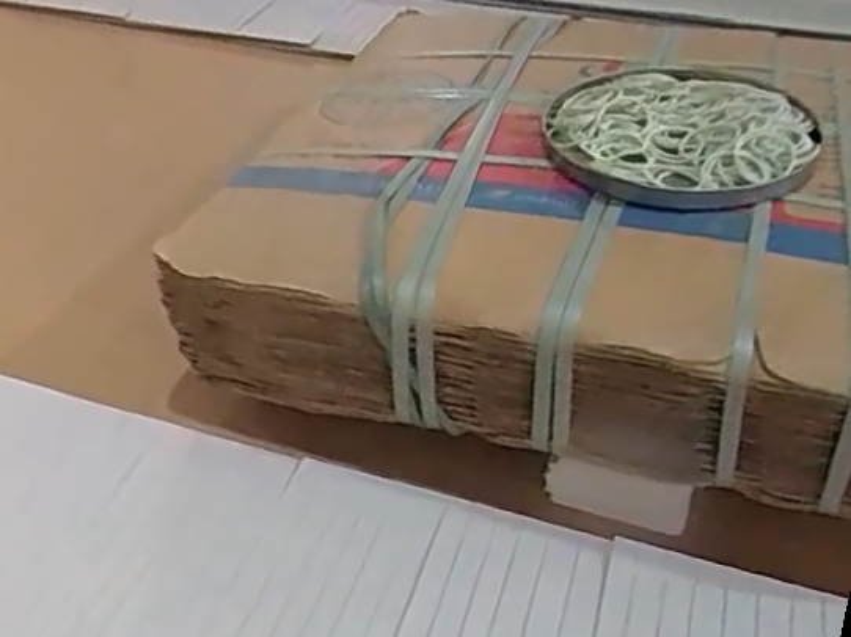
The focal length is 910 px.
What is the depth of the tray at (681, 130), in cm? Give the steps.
Endpoints: (544, 139), (822, 139)
Actual span ≈ 17.7 cm
Span in pixels = 822 - 544 = 278 px
Depth = focal length · actual span / span in pixels = 910 · 17.7 / 278 = 57.9 cm
